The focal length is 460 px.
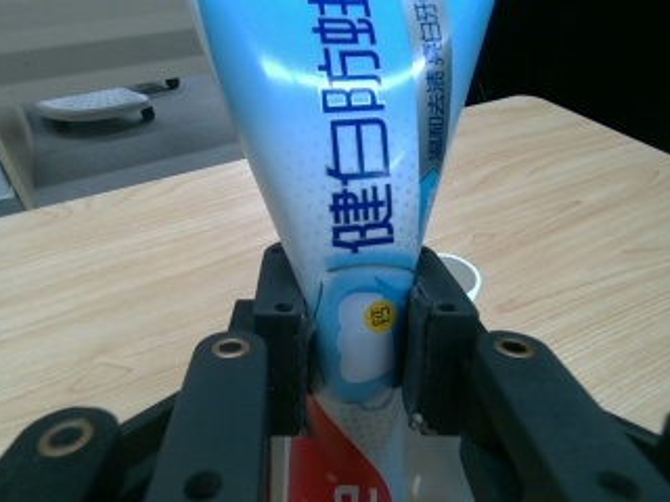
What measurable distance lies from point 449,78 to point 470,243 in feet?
0.849

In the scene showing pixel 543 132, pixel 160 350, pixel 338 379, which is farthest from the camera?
pixel 543 132

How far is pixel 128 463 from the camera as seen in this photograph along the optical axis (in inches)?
2.41

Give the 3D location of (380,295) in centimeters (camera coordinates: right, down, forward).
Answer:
(0.8, 0.8, 8.7)

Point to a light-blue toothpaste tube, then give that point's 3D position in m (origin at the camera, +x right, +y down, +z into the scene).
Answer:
(348, 157), at (0.002, -0.016, 0.080)

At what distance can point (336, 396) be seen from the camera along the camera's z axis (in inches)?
3.54

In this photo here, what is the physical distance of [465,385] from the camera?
7.9 centimetres

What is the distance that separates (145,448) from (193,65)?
1.440 meters

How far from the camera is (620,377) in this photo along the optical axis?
24.9 cm

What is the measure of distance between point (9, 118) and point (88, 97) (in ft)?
1.199

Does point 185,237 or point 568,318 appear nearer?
point 568,318

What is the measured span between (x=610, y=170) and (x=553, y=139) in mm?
63

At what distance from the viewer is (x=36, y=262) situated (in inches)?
11.62

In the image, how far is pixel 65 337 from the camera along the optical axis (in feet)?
0.823

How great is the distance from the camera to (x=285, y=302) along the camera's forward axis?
8.3 centimetres

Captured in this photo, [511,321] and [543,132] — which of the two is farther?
[543,132]

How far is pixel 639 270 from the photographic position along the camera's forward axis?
314mm

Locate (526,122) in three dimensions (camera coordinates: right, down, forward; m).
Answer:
(0.197, -0.133, 0.485)
